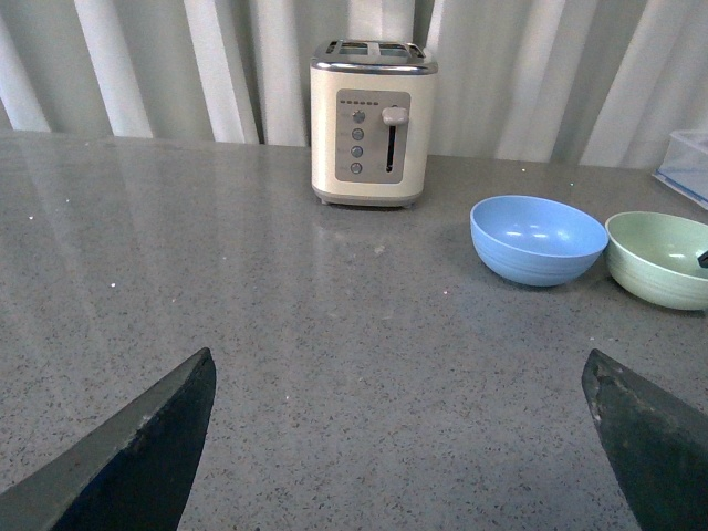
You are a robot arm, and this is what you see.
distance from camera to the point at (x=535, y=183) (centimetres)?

70.2

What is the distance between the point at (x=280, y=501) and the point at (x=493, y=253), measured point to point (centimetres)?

29.2

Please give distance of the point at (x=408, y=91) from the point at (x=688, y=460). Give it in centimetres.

48.2

